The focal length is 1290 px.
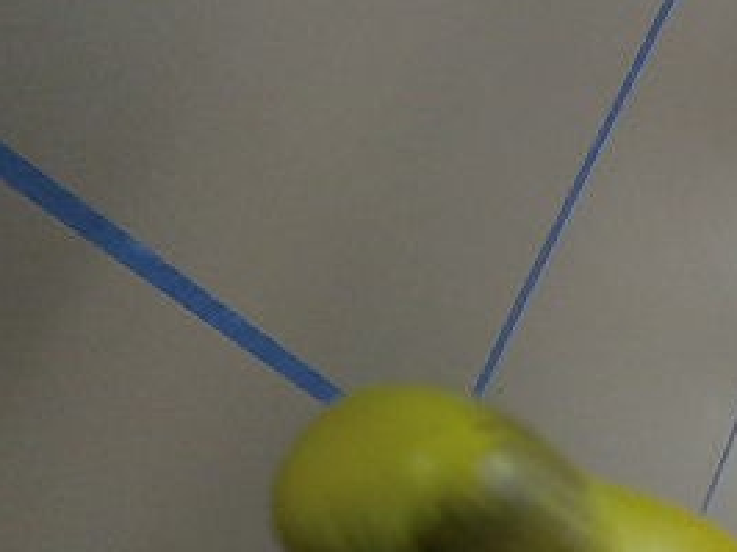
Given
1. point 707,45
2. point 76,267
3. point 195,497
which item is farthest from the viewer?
point 707,45

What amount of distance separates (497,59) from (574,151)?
10.8cm

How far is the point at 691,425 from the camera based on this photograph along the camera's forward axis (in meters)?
0.969

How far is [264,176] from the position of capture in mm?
536

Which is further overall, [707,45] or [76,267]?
[707,45]

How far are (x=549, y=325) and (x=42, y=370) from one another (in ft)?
1.162

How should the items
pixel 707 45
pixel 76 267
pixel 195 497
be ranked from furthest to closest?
pixel 707 45
pixel 195 497
pixel 76 267

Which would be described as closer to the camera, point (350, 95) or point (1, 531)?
point (1, 531)

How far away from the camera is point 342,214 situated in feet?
1.909

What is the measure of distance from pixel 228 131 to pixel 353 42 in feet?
0.250

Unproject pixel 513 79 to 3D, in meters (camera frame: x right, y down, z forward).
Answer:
(0.075, -0.102, 0.658)

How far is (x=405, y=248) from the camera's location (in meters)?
0.626

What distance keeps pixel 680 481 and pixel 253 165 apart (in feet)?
1.851

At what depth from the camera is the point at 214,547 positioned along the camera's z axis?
578 mm

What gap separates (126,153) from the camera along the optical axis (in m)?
0.478

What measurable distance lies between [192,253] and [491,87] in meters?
0.201

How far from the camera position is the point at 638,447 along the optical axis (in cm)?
90.1

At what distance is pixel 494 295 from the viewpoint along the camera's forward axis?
70.1cm

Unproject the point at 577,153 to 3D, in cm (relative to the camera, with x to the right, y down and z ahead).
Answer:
(12.0, -6.9, 72.9)

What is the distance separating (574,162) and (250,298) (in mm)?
254

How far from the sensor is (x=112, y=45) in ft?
1.504

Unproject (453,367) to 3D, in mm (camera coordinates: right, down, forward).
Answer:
(45, 48, 685)
